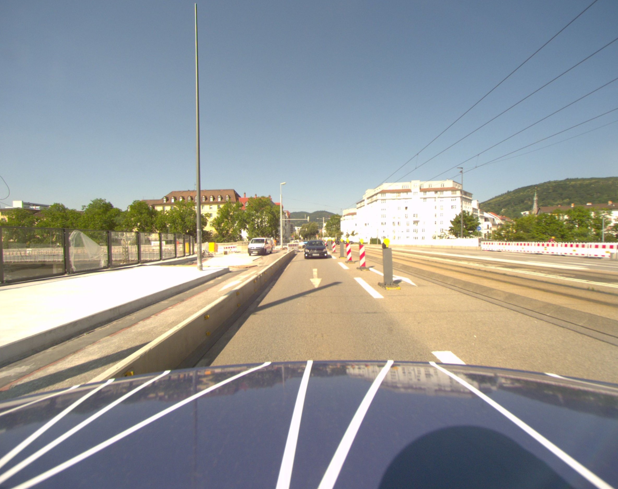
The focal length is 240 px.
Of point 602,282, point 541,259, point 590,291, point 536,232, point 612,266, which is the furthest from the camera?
point 536,232

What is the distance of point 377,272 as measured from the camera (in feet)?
36.6

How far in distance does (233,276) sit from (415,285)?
8.10 meters

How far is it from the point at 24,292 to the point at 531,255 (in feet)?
99.7

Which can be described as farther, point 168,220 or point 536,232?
point 168,220

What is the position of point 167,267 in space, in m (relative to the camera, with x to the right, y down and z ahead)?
(-8.81, 1.38, 14.83)

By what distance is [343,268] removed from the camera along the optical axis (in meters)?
12.9

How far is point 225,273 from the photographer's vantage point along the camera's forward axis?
39.7 ft

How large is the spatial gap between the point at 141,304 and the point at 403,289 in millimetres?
7332

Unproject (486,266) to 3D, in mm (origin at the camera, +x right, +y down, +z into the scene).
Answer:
(8385, 1032, 11236)

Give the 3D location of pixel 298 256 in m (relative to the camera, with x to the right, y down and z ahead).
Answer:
(-1.06, 1.10, 22.28)

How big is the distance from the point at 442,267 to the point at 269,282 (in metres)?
7.96

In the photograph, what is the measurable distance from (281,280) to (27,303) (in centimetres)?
697

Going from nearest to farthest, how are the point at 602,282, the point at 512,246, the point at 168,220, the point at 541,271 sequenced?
1. the point at 602,282
2. the point at 541,271
3. the point at 512,246
4. the point at 168,220

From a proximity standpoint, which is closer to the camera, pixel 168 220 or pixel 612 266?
pixel 612 266

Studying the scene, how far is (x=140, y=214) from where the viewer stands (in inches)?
3154

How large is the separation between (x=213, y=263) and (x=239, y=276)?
6.84m

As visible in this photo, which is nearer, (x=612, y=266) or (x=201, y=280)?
(x=201, y=280)

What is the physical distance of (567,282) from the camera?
23.3 ft

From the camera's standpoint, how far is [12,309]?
5.40m

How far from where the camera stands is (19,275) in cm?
6019

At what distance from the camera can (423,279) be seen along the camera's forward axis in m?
8.76

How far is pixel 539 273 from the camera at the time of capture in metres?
8.92
